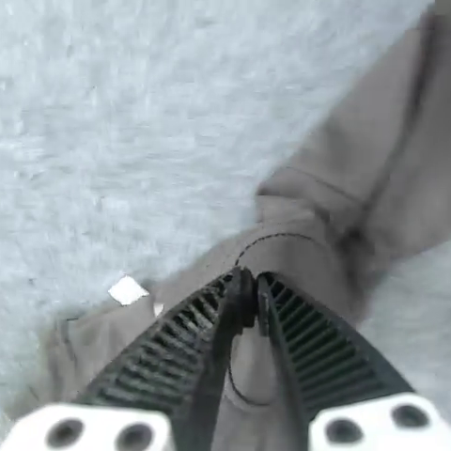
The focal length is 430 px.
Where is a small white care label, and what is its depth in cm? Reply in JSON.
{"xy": [127, 291], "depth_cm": 24.9}
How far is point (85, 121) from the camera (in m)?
0.228
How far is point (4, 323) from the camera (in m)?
0.280
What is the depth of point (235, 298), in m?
0.121
